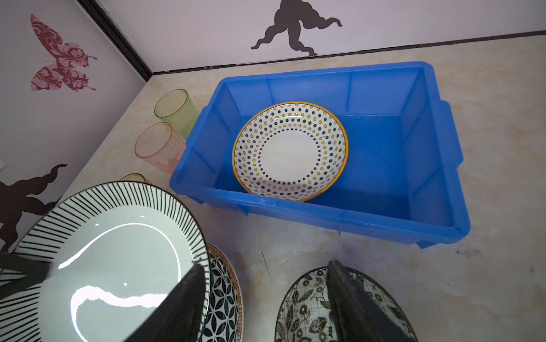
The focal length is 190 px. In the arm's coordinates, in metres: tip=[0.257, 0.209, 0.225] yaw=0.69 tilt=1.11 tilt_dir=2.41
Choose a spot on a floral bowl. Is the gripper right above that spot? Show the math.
Floral bowl: at (307, 308)
Spot straight below the gripper: (300, 290)
Error right in the image ≈ 0.002 m
Error up in the image ≈ -0.015 m
Image right, in the arm's axes = (cos(yaw), sin(yaw)) = (cos(0.69), sin(0.69)) = (0.771, 0.637)
Image up, in the arm's axes = (-sin(yaw), cos(yaw)) = (-0.637, 0.771)
Move = error right * image right + error up * image up = 0.002 * (0.771, 0.637) + (-0.015) * (-0.637, 0.771) = (0.011, -0.010) m
New position = tip + move = (0.257, 0.209) + (0.011, -0.010) = (0.268, 0.199) m
Length of the move = sqrt(0.011^2 + (-0.010)^2) = 0.015 m
Lined up (within 0.02 m)? 0.015 < 0.02, so yes
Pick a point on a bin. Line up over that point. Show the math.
Bin: at (326, 73)
Spot straight below the gripper: (300, 290)
Error right in the image ≈ 0.082 m
Error up in the image ≈ 0.290 m
Image right, in the arm's axes = (cos(yaw), sin(yaw)) = (cos(0.69), sin(0.69)) = (0.771, 0.637)
Image up, in the arm's axes = (-sin(yaw), cos(yaw)) = (-0.637, 0.771)
Move = error right * image right + error up * image up = 0.082 * (0.771, 0.637) + 0.290 * (-0.637, 0.771) = (-0.122, 0.276) m
New position = tip + move = (0.257, 0.209) + (-0.122, 0.276) = (0.135, 0.485) m
Length of the move = sqrt((-0.122)^2 + 0.276^2) = 0.302 m
Lined up before moving (within 0.02 m)? 0.302 >= 0.02, so no
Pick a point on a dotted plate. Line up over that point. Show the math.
Dotted plate: at (289, 151)
Spot straight below the gripper: (300, 290)
Error right in the image ≈ -0.004 m
Error up in the image ≈ 0.216 m
Image right, in the arm's axes = (cos(yaw), sin(yaw)) = (cos(0.69), sin(0.69)) = (0.771, 0.637)
Image up, in the arm's axes = (-sin(yaw), cos(yaw)) = (-0.637, 0.771)
Move = error right * image right + error up * image up = -0.004 * (0.771, 0.637) + 0.216 * (-0.637, 0.771) = (-0.141, 0.164) m
New position = tip + move = (0.257, 0.209) + (-0.141, 0.164) = (0.116, 0.373) m
Length of the move = sqrt((-0.141)^2 + 0.164^2) = 0.216 m
Lined up before moving (within 0.02 m)? 0.216 >= 0.02, so no
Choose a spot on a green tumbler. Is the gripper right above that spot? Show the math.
Green tumbler: at (174, 109)
Spot straight below the gripper: (300, 290)
Error right in the image ≈ -0.247 m
Error up in the image ≈ 0.334 m
Image right, in the arm's axes = (cos(yaw), sin(yaw)) = (cos(0.69), sin(0.69)) = (0.771, 0.637)
Image up, in the arm's axes = (-sin(yaw), cos(yaw)) = (-0.637, 0.771)
Move = error right * image right + error up * image up = -0.247 * (0.771, 0.637) + 0.334 * (-0.637, 0.771) = (-0.403, 0.100) m
New position = tip + move = (0.257, 0.209) + (-0.403, 0.100) = (-0.146, 0.309) m
Length of the move = sqrt((-0.403)^2 + 0.100^2) = 0.415 m
Lined up (within 0.02 m)? 0.415 >= 0.02, so no
